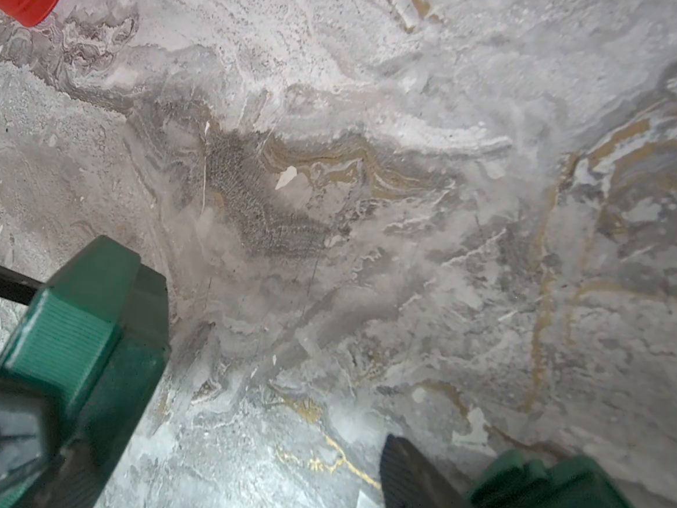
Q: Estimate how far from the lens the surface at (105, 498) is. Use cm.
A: 19.0 centimeters
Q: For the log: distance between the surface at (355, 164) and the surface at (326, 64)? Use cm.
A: 5.2 centimeters
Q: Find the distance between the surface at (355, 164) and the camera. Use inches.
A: 7.0 inches
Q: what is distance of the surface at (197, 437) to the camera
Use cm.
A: 17.9 centimeters
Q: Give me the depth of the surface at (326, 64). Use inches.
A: 7.5 inches
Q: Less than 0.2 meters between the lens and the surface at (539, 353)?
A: Yes
